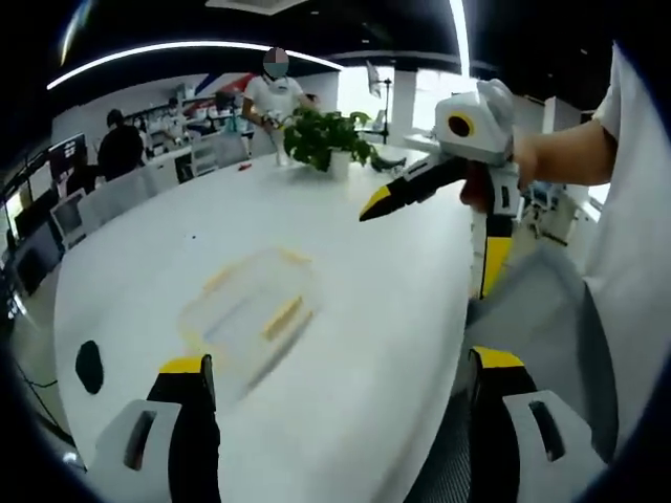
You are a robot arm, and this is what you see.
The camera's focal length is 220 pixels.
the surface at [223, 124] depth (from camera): 3592 mm
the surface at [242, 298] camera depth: 323 mm
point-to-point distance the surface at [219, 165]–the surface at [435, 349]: 2621 mm
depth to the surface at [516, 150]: 169 mm
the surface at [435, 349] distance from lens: 263 mm
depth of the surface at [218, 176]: 890 mm
